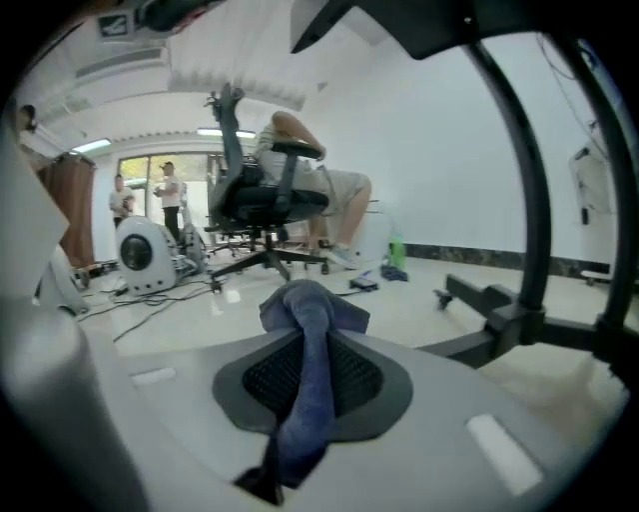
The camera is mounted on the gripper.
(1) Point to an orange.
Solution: I don't see any orange in this image.
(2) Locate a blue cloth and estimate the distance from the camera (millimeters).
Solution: <317, 374>, 85 mm
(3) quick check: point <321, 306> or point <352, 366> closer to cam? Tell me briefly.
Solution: Point <321, 306> and point <352, 366> differ in depth, and the closer of them is point <352, 366>.
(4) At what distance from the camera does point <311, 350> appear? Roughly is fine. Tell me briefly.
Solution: Point <311, 350> has a depth from the camera of 92 mm.
